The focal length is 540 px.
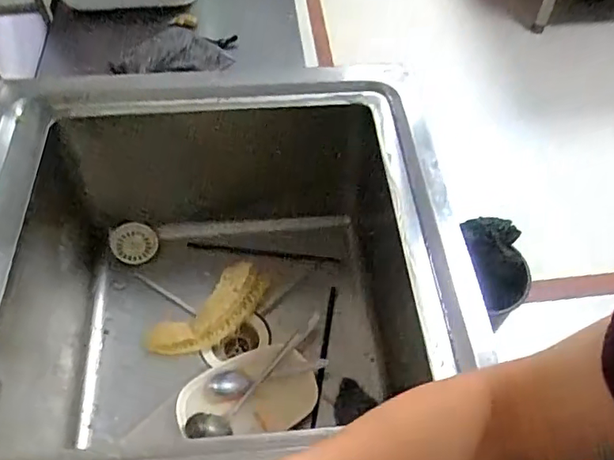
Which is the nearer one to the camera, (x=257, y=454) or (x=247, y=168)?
(x=257, y=454)

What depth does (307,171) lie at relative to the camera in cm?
88.9

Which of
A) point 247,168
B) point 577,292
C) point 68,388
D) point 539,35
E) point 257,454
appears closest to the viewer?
point 257,454

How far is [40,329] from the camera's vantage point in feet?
2.332

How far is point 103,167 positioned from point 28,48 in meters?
0.240

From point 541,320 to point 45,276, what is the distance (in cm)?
128.7

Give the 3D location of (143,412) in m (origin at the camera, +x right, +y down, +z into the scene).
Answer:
(-0.240, 0.268, 0.792)

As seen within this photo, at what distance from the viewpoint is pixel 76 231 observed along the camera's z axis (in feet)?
2.686

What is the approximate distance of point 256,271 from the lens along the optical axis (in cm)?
88.1

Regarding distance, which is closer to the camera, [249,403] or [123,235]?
[249,403]

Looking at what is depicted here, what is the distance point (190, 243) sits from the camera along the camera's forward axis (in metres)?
0.934

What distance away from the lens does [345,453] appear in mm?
372

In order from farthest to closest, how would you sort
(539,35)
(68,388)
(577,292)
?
(539,35) > (577,292) > (68,388)

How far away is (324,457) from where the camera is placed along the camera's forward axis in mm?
372

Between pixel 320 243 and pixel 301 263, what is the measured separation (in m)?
0.067

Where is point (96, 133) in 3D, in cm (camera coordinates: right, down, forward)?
(-30.9, -14.3, 79.2)

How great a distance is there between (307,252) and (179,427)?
1.195ft

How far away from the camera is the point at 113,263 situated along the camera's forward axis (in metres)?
0.900

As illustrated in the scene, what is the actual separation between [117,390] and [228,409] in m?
0.167

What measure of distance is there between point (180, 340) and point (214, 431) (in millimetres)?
151

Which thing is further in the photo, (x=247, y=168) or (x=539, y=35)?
(x=539, y=35)

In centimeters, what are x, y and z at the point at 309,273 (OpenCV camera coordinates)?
(0.5, 7.3, 89.6)

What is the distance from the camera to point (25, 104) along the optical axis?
757mm
